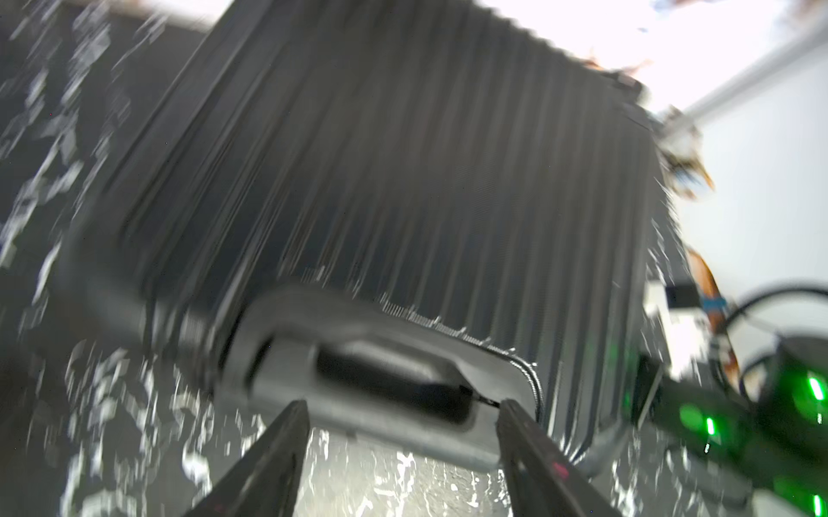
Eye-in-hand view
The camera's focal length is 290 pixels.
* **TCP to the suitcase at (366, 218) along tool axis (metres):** 0.11
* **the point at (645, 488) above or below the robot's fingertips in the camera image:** below
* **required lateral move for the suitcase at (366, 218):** left
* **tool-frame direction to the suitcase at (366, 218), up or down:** up
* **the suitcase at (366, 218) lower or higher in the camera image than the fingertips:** higher
